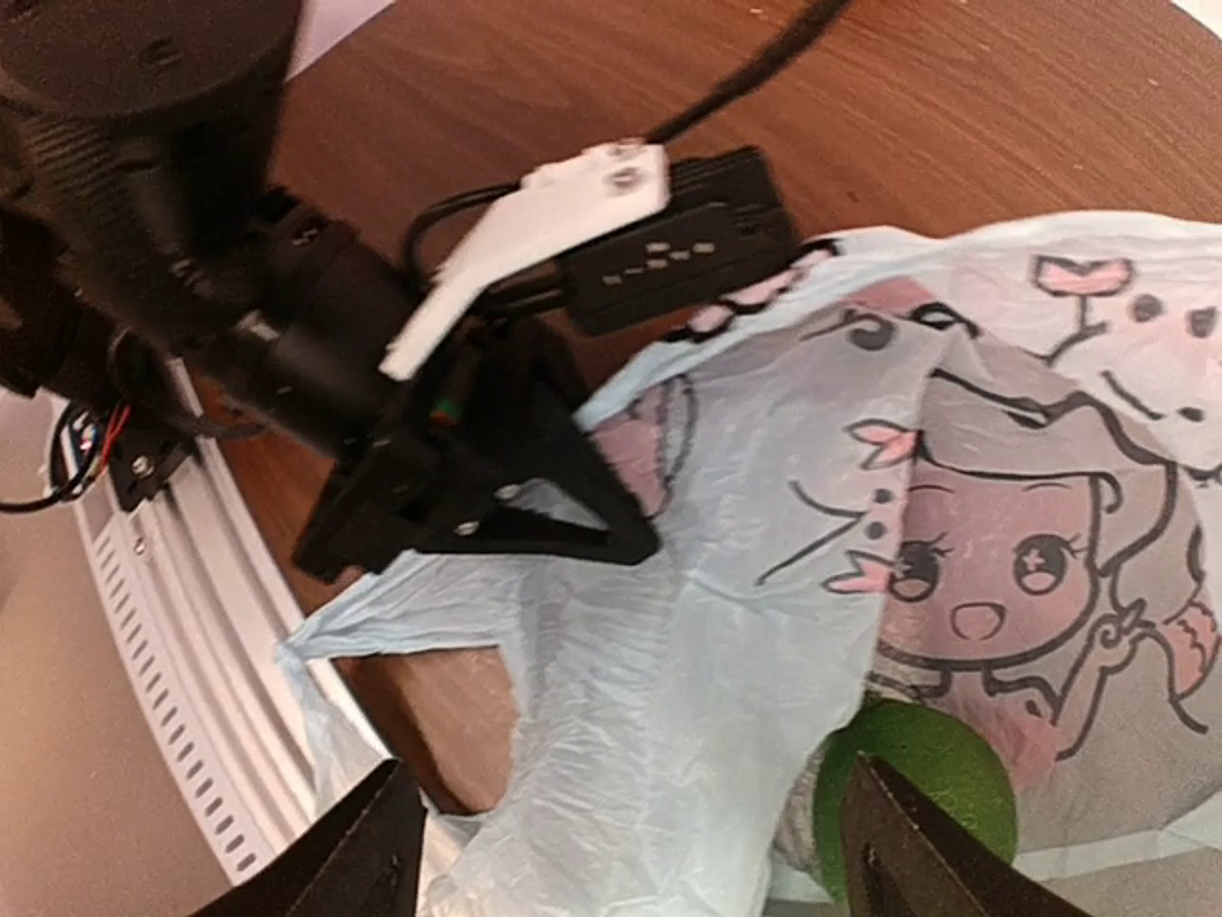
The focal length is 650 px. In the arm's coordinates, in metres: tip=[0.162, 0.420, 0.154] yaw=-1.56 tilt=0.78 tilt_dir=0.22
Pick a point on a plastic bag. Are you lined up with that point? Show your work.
Plastic bag: pixel (951, 444)
Where the gripper would land if lowered vertically: (698, 741)
Offset right in the picture ≈ 0.100 m
Offset up in the picture ≈ 0.099 m
Picture right, in the arm's axes = (cos(yaw), sin(yaw)) = (cos(-1.56), sin(-1.56)) = (0.011, -1.000)
Picture up, in the arm's axes = (-sin(yaw), cos(yaw)) = (1.000, 0.011)
Move = offset right × picture right + offset up × picture up = 0.100 × (0.011, -1.000) + 0.099 × (1.000, 0.011) = (0.100, -0.099) m
Goal = tip + move = (0.162, 0.420) + (0.100, -0.099) = (0.262, 0.321) m
Distance to move = √(0.100² + (-0.099)²) = 0.141 m
Lined up (within 0.02 m)? 0.141 ≥ 0.02, so no
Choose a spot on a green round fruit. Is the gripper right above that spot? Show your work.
Green round fruit: pixel (930, 746)
Where the gripper would land if lowered vertically: (698, 741)
Offset right in the picture ≈ 0.076 m
Offset up in the picture ≈ -0.009 m
Picture right, in the arm's axes = (cos(yaw), sin(yaw)) = (cos(-1.56), sin(-1.56)) = (0.011, -1.000)
Picture up, in the arm's axes = (-sin(yaw), cos(yaw)) = (1.000, 0.011)
Move = offset right × picture right + offset up × picture up = 0.076 × (0.011, -1.000) + (-0.009) × (1.000, 0.011) = (-0.008, -0.076) m
Goal = tip + move = (0.162, 0.420) + (-0.008, -0.076) = (0.154, 0.344) m
Distance to move = √((-0.008)² + (-0.076)²) = 0.076 m
Lined up (within 0.02 m)? 0.076 ≥ 0.02, so no
